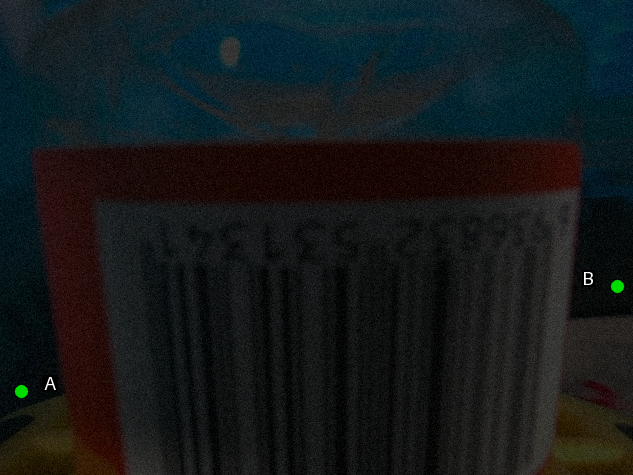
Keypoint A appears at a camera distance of 45 centimetres.
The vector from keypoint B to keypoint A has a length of 93 centimetres.
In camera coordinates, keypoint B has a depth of 69 centimetres.
